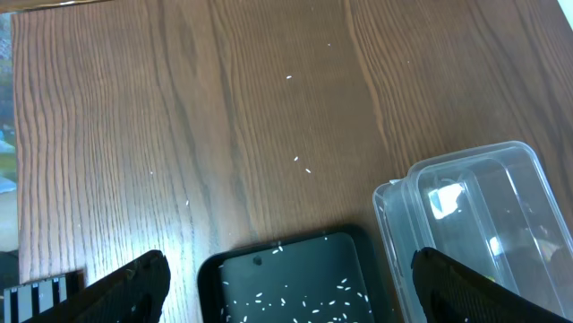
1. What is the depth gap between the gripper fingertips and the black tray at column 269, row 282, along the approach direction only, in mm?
163 mm
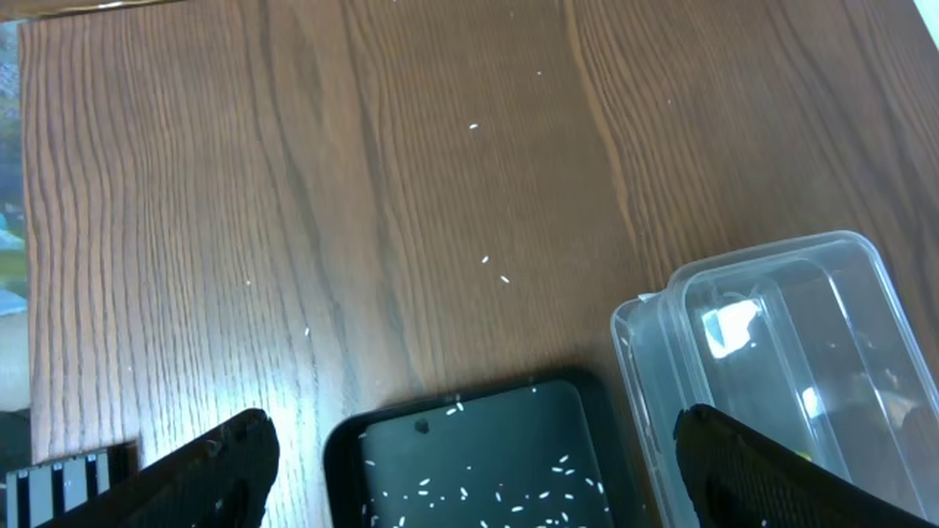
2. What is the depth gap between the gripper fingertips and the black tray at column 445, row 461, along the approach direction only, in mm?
164 mm
